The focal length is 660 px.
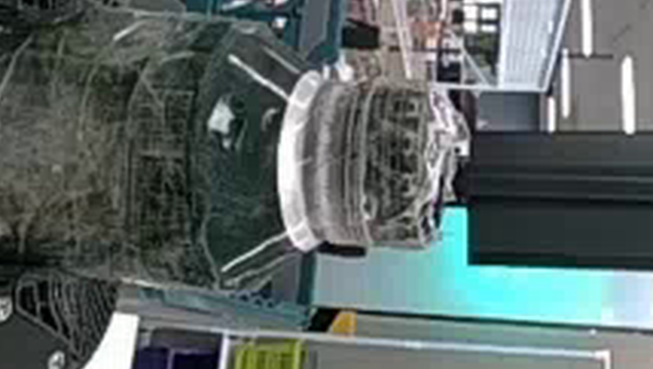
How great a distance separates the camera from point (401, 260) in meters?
2.31

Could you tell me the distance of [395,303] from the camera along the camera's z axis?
7.465ft

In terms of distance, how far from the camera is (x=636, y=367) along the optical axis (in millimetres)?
2051

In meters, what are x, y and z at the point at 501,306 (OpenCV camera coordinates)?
(0.582, 0.402, 2.202)

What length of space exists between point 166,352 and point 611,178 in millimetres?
1241

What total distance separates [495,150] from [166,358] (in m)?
1.04

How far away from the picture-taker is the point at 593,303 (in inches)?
84.37

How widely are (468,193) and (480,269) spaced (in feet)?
2.55

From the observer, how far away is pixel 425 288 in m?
2.27

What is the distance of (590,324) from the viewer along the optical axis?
2.13m

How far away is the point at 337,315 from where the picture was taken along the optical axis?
232.8cm

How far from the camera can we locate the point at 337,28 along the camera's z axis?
2.198ft

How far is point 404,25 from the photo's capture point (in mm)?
2172

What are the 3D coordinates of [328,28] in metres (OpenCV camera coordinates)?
(0.002, -0.158, 0.666)

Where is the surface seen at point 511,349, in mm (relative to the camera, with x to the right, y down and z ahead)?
(548, 486, 1974)
